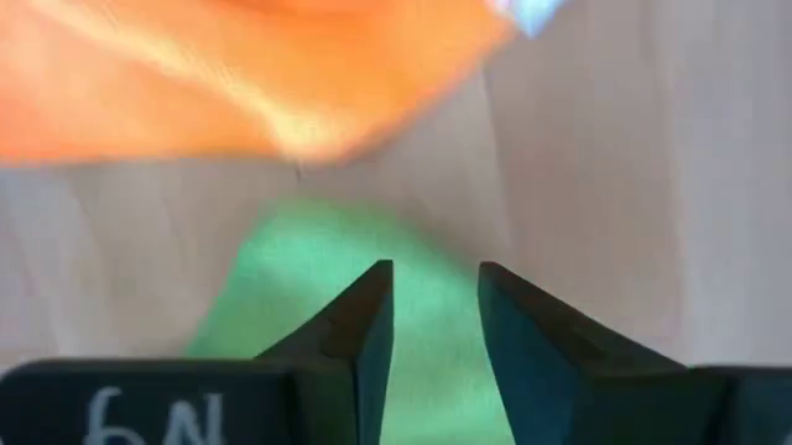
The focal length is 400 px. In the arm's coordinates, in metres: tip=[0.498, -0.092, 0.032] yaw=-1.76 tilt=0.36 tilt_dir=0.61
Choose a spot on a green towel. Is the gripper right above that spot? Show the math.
Green towel: pixel (297, 272)
Going straight down, the gripper lands at: (451, 263)
Offset right in the picture ≈ -0.062 m
Offset up in the picture ≈ -0.008 m
Picture right, in the arm's axes = (cos(yaw), sin(yaw)) = (cos(-1.76), sin(-1.76)) = (-0.188, -0.982)
Picture up, in the arm's axes = (-sin(yaw), cos(yaw)) = (0.982, -0.188)
Move = offset right × picture right + offset up × picture up = -0.062 × (-0.188, -0.982) + (-0.008) × (0.982, -0.188) = (0.004, 0.062) m
Goal = tip + move = (0.498, -0.092) + (0.004, 0.062) = (0.502, -0.030) m
Length of the move = √(0.004² + 0.062²) = 0.062 m
Lined up (within 0.02 m)? 0.062 ≥ 0.02, so no
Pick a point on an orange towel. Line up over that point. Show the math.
Orange towel: pixel (236, 74)
Going straight down, the gripper lands at: (451, 263)
Offset right in the picture ≈ -0.070 m
Offset up in the picture ≈ 0.065 m
Picture right, in the arm's axes = (cos(yaw), sin(yaw)) = (cos(-1.76), sin(-1.76)) = (-0.188, -0.982)
Picture up, in the arm's axes = (-sin(yaw), cos(yaw)) = (0.982, -0.188)
Move = offset right × picture right + offset up × picture up = -0.070 × (-0.188, -0.982) + 0.065 × (0.982, -0.188) = (0.077, 0.057) m
Goal = tip + move = (0.498, -0.092) + (0.077, 0.057) = (0.575, -0.035) m
Length of the move = √(0.077² + 0.057²) = 0.096 m
Already lined up (within 0.02 m)? 0.096 ≥ 0.02, so no
